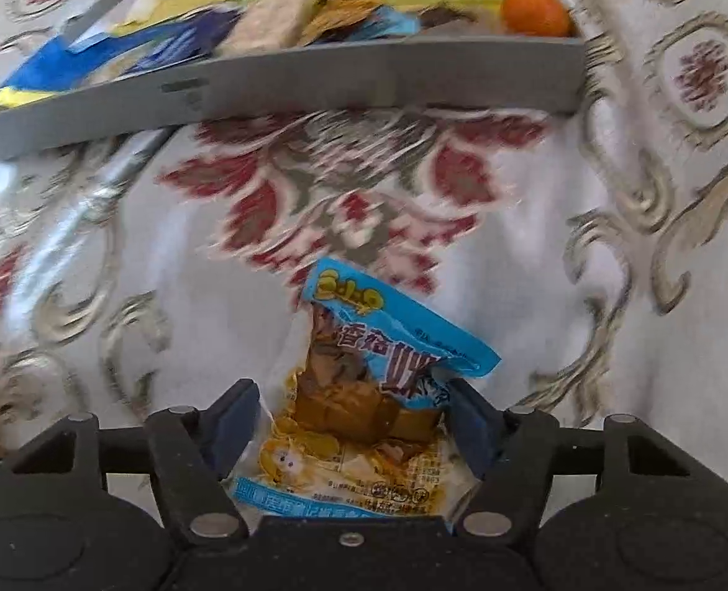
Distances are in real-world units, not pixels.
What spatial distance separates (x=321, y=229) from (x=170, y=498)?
0.418 feet

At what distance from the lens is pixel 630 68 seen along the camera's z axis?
0.183m

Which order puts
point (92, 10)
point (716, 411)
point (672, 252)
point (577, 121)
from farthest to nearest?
1. point (92, 10)
2. point (577, 121)
3. point (672, 252)
4. point (716, 411)

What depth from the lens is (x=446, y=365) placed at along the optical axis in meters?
0.139

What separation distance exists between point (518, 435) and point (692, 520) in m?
0.040

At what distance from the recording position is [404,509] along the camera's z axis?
13.5 centimetres

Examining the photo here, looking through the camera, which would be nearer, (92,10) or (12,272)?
(12,272)

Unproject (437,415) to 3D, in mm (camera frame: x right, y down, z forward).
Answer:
(22, 36, 135)

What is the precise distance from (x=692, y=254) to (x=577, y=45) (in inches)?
3.86

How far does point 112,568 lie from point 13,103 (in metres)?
0.300

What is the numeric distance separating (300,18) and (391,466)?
222 millimetres

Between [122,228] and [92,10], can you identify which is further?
[92,10]

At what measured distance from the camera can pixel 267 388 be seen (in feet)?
0.549

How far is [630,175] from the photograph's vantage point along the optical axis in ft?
0.518

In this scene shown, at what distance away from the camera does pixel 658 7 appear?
0.180 meters

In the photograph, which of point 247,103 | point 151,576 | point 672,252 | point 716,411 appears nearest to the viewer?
point 151,576

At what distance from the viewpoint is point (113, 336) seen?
16.9 centimetres

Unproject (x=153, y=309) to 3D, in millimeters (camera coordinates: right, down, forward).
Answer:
(-85, 6, 173)

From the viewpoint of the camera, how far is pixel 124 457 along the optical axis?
0.257ft

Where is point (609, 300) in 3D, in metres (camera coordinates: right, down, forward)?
(0.088, 0.002, 0.150)

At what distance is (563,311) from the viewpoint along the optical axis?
0.149 meters

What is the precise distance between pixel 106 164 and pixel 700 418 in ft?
0.912

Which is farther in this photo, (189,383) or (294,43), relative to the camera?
(294,43)
